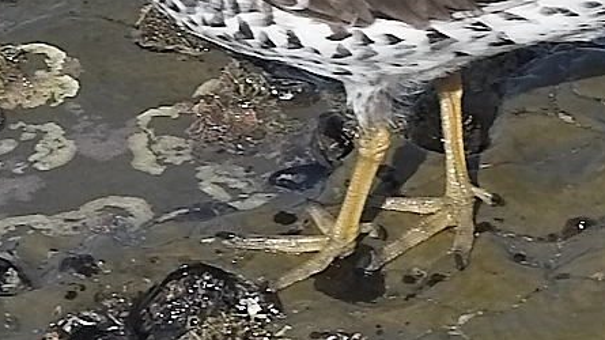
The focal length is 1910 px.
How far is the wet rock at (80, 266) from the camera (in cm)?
618.4
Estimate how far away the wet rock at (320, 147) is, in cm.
675.0
